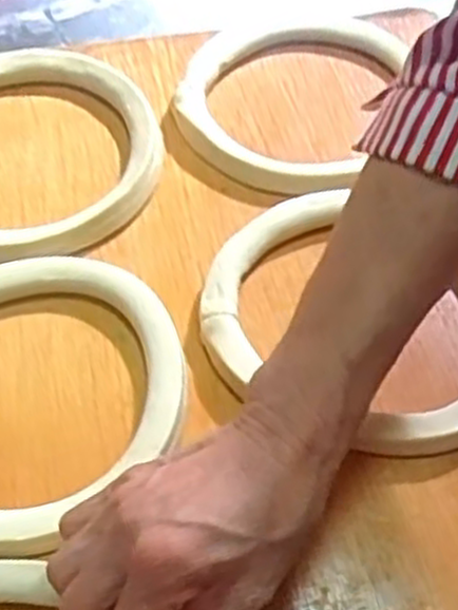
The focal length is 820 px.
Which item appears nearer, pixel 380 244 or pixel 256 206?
pixel 380 244

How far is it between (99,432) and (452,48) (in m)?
0.250

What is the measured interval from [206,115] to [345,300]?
10.70 inches

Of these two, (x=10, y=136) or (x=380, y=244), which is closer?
(x=380, y=244)

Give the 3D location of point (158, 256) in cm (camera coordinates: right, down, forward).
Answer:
(-4.3, -2.9, 51.2)

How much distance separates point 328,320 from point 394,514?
0.410ft

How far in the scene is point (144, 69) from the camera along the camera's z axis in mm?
633

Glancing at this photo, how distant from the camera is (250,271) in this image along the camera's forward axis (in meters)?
0.501

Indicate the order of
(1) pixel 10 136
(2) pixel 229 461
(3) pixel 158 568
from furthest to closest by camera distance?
(1) pixel 10 136 → (2) pixel 229 461 → (3) pixel 158 568

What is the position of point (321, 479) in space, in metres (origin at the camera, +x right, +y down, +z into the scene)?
(0.037, 0.071, 0.325)

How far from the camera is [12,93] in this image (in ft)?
1.969

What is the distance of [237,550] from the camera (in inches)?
12.06

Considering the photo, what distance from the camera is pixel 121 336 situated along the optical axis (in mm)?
469

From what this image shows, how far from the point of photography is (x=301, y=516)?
31.8 centimetres

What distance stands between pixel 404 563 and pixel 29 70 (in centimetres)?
42.3

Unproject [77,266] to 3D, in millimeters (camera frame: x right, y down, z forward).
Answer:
(-88, -22, 482)

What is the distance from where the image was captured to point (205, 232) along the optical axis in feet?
1.732

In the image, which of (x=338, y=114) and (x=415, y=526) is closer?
(x=415, y=526)

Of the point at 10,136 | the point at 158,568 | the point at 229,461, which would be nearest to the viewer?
the point at 158,568

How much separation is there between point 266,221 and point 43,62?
21.2 cm

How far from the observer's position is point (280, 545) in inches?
12.37

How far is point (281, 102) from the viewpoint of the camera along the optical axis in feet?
1.998

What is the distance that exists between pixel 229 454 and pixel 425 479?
0.136m
